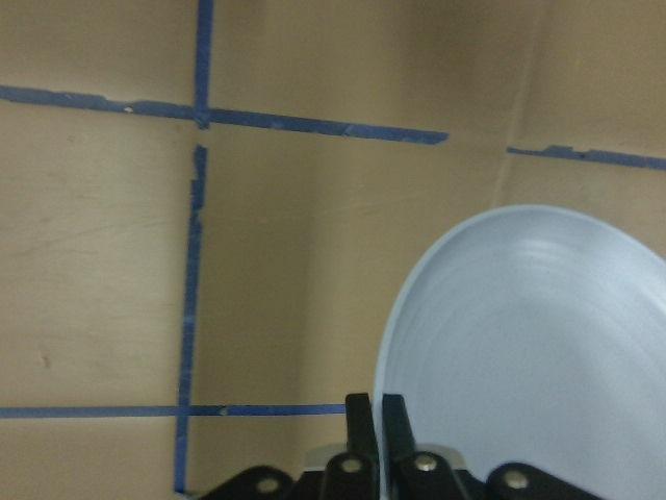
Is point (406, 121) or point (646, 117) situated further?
point (646, 117)

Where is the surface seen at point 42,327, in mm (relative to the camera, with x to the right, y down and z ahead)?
(-217, 56, 356)

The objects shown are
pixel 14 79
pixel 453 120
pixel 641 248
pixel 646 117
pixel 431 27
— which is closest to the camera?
pixel 641 248

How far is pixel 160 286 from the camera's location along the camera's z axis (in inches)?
14.35

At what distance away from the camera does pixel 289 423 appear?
422mm

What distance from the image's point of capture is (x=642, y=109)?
1.308 ft

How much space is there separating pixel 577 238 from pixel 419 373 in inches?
3.61

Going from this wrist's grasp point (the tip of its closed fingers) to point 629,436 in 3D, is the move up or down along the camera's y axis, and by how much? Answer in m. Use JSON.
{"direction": "down", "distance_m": 0.024}

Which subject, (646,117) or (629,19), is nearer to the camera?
(629,19)

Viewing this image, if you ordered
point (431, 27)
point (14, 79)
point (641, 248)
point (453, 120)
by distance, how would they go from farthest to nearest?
point (453, 120)
point (431, 27)
point (14, 79)
point (641, 248)

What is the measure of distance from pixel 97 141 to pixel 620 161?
412mm

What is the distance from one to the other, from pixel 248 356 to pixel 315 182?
153mm

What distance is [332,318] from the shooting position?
1.314 ft

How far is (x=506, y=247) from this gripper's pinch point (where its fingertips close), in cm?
9.6

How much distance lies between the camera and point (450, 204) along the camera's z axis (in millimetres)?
390

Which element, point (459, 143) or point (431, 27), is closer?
point (431, 27)

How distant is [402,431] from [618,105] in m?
0.377

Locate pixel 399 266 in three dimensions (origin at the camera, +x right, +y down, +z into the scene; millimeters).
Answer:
(52, 12, 398)

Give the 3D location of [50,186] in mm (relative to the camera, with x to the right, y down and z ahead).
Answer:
(-195, -44, 329)

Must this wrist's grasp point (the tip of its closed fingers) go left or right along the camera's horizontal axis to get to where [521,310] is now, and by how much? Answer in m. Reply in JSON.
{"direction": "right", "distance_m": 0.068}

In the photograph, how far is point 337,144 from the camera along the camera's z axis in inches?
14.10

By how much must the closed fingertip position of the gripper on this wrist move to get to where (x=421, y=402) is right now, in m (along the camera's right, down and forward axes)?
(0.022, 0.003, 0.032)

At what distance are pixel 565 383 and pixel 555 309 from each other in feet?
0.108

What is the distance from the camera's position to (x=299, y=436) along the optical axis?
0.428 meters

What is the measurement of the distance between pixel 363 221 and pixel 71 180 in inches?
8.29

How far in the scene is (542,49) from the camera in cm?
36.7

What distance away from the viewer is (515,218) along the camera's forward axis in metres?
0.209
